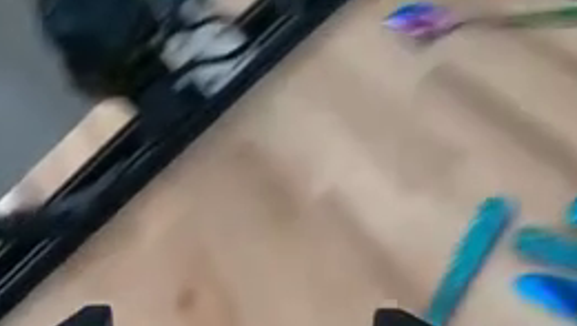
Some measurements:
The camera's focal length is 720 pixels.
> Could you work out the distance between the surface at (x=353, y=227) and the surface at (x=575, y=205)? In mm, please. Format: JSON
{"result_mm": 132}
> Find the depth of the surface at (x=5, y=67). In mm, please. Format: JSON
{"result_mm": 3179}
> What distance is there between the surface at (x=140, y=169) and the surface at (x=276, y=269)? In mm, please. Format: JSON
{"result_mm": 198}
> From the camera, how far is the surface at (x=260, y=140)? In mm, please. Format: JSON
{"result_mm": 580}
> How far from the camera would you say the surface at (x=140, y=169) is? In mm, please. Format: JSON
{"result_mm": 630}
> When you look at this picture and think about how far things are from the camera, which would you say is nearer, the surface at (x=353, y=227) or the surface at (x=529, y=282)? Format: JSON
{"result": "surface at (x=529, y=282)"}
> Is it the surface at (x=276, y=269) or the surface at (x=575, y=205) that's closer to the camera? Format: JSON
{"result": "surface at (x=575, y=205)"}
